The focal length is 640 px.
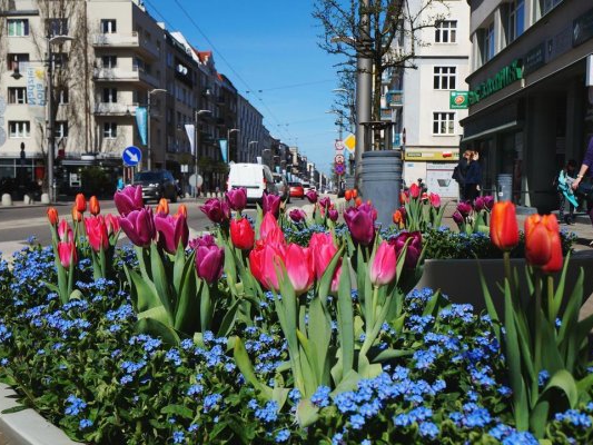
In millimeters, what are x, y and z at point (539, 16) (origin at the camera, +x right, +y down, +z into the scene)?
(7460, -6347, 19586)

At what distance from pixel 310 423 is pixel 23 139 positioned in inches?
2237

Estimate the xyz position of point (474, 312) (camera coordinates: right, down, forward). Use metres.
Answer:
(1.06, 0.53, 3.79)

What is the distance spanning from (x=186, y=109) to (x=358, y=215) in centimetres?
7428

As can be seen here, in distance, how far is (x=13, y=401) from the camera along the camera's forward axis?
245cm

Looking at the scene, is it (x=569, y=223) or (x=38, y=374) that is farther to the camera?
(x=569, y=223)

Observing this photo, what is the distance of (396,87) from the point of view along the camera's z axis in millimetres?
61535

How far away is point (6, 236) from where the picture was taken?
41.6 feet

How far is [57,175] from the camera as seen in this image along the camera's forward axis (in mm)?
47579

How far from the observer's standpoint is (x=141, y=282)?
2786 mm

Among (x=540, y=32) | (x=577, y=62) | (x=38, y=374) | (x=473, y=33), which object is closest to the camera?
(x=38, y=374)

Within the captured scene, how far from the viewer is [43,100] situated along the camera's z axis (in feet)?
122

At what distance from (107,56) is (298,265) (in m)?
56.7

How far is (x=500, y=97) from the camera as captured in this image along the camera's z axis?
2385 cm

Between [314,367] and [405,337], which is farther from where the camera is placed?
[405,337]

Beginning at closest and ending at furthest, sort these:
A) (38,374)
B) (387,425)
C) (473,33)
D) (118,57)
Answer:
(387,425)
(38,374)
(473,33)
(118,57)

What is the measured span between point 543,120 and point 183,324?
2011cm

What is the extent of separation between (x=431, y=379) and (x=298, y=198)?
50.1m

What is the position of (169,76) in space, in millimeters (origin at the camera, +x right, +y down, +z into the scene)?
(-13120, -15136, 66254)

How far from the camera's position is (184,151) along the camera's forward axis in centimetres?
7331

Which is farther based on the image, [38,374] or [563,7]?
[563,7]

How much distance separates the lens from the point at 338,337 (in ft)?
7.21

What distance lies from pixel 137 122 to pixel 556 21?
125ft
